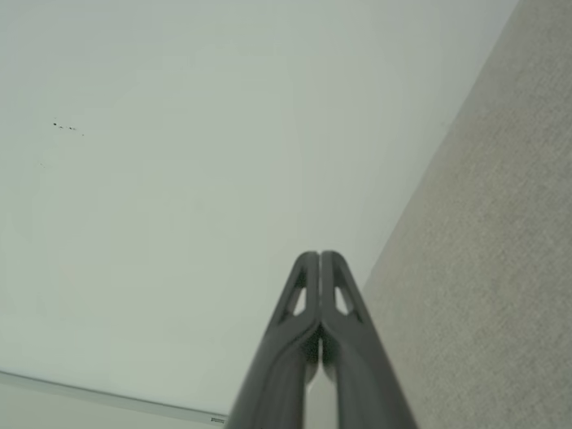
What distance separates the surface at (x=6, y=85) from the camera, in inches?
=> The surface at (x=6, y=85) is at a depth of 23.4 in.
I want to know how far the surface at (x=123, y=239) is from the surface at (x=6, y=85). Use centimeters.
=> The estimated distance from the surface at (x=6, y=85) to the surface at (x=123, y=239) is 28.1 cm.
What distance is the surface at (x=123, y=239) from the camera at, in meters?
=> The estimated depth of the surface at (x=123, y=239) from the camera is 0.721 m.
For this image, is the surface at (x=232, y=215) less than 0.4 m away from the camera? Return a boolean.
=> false
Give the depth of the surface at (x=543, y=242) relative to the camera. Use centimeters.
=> Seen from the camera, the surface at (x=543, y=242) lies at a depth of 20.4 cm.
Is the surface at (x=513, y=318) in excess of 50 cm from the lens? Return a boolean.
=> false
